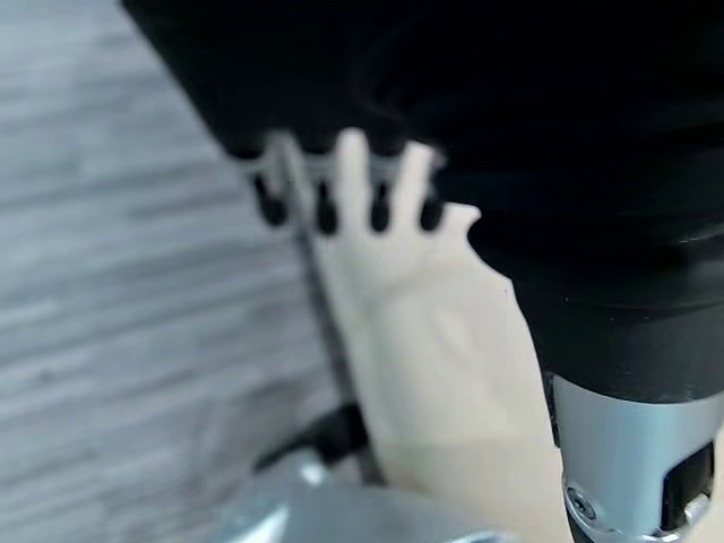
distance from camera to the spot at pixel (x=705, y=243): 7.0 cm.
distance from camera to the spot at pixel (x=101, y=510): 48.0 cm.
distance from camera to the spot at pixel (x=9, y=389): 51.5 cm.
distance from camera to the spot at pixel (x=569, y=346): 9.8 cm.
distance from camera to the spot at pixel (x=308, y=146): 12.7 cm.
distance from camera to the spot at pixel (x=243, y=240): 65.1 cm.
